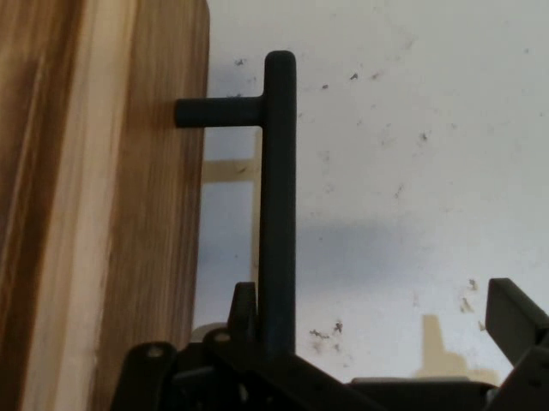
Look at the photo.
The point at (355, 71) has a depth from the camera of 0.312 m.
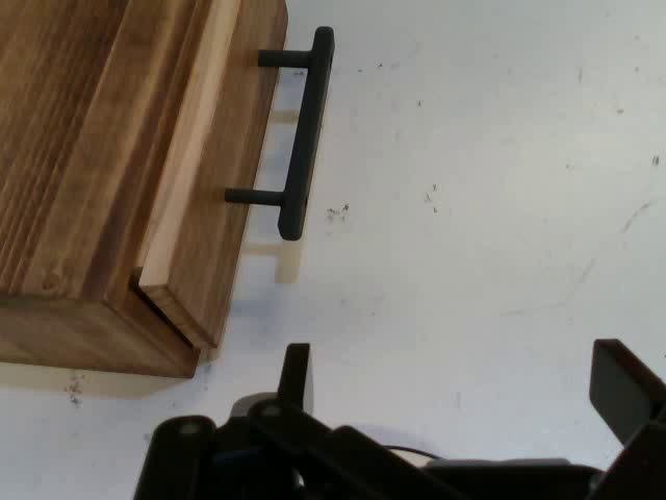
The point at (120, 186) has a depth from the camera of 0.357 m.
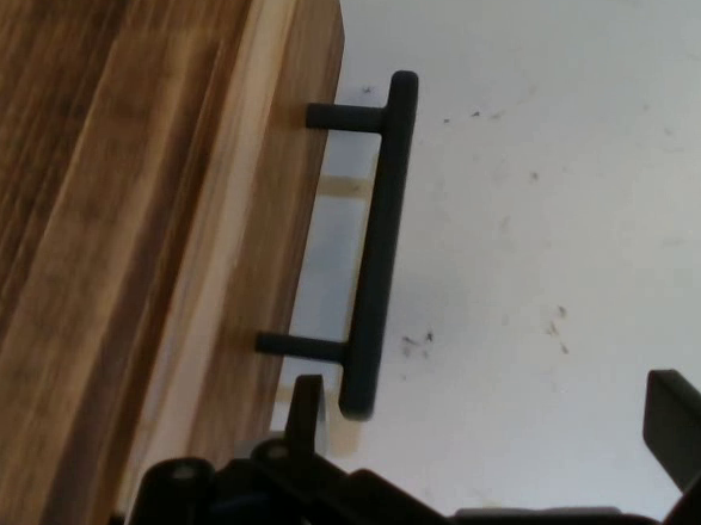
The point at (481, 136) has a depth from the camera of 0.438 m.
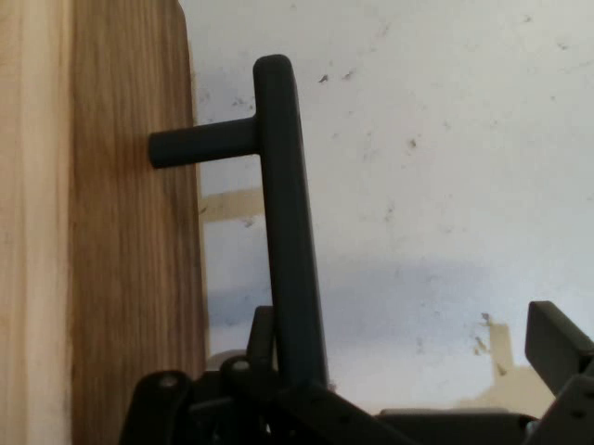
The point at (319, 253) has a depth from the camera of 0.254 m.
